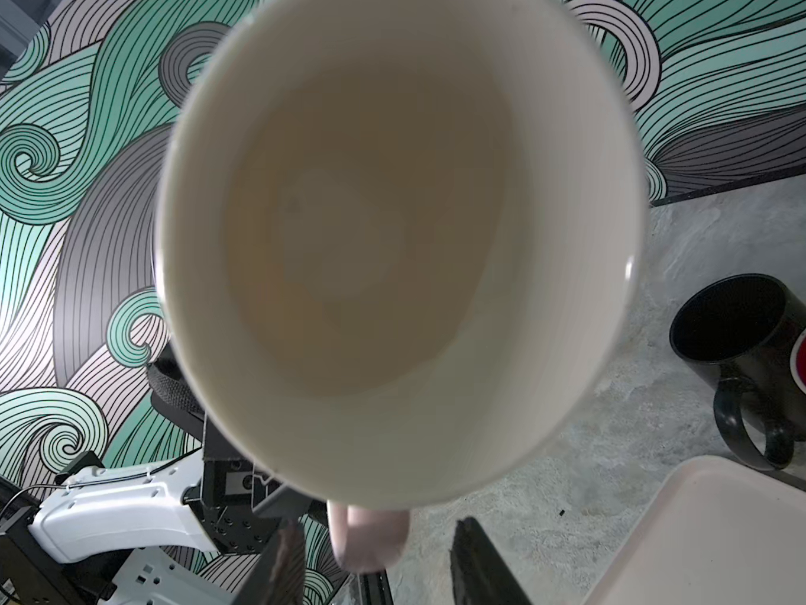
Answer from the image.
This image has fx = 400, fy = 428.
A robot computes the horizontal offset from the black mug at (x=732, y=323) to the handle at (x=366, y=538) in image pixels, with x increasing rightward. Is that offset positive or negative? negative
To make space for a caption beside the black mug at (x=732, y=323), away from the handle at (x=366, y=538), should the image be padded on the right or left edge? right
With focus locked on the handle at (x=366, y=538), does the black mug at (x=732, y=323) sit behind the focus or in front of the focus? behind the focus
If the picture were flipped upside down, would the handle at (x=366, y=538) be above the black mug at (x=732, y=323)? yes
